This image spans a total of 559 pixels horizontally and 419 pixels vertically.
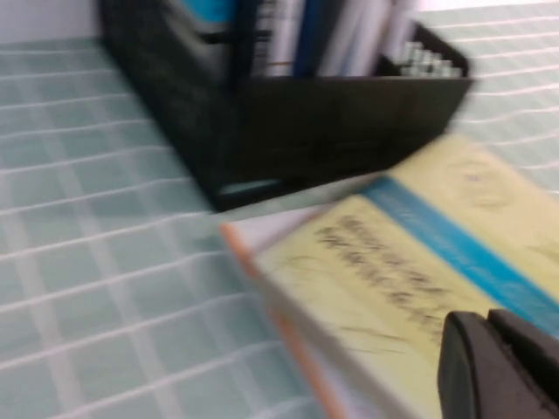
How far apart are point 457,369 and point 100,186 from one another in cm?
35.4

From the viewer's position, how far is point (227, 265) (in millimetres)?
379

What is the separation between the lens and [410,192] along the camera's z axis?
42.2 cm

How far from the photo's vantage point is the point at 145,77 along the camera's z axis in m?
0.459

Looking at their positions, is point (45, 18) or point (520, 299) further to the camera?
point (45, 18)

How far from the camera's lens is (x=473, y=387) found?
3.33 inches

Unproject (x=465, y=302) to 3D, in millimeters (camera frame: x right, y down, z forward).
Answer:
(122, 58, 356)

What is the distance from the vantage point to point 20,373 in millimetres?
298

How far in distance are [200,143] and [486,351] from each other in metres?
0.334

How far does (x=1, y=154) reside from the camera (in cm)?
41.1

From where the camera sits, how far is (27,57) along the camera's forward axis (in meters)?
0.498

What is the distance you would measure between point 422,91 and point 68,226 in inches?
11.52

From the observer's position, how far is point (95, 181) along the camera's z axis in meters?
0.411

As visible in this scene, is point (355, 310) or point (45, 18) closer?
point (355, 310)

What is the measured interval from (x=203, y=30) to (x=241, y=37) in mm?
26

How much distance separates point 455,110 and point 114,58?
0.322 meters

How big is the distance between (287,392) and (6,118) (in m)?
0.318

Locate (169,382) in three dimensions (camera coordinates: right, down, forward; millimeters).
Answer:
(-65, 98, 312)

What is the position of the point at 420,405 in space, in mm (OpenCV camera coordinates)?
(77, 106, 298)

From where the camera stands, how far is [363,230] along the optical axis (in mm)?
382

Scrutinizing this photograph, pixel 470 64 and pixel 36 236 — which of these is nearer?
pixel 36 236
